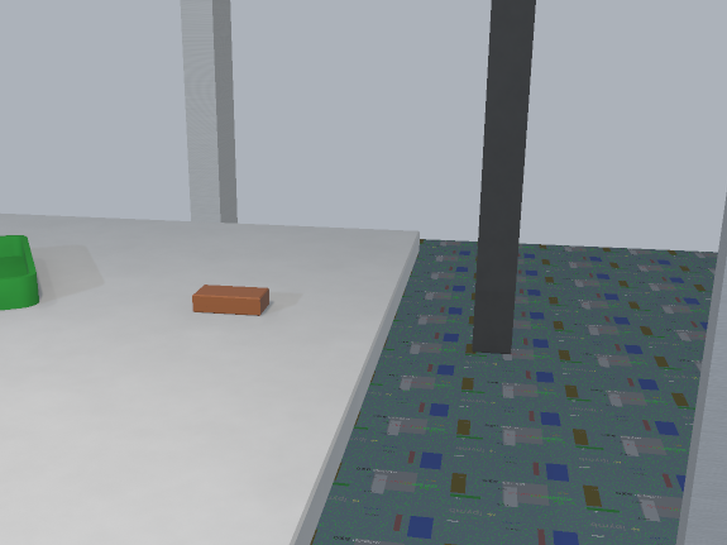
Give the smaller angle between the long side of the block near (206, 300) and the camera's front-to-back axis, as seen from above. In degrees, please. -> 83
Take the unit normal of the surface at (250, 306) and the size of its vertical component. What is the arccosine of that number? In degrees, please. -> 90
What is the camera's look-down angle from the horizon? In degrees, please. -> 16
